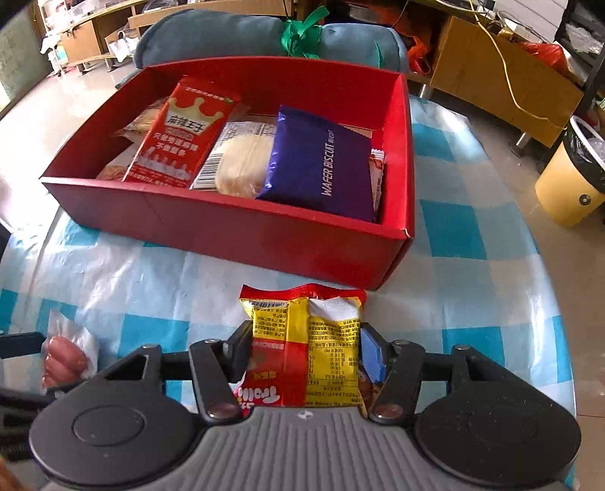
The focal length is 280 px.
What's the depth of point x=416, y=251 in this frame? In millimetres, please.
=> 195 mm
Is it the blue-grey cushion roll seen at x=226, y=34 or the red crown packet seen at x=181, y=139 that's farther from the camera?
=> the blue-grey cushion roll
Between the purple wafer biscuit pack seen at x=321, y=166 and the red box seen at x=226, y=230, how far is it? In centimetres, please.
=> 7.3 cm
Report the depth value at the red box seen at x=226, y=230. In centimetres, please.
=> 15.2 cm
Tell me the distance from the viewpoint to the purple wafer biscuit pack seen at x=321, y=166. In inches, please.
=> 6.8 in
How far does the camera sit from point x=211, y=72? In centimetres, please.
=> 22.7 cm
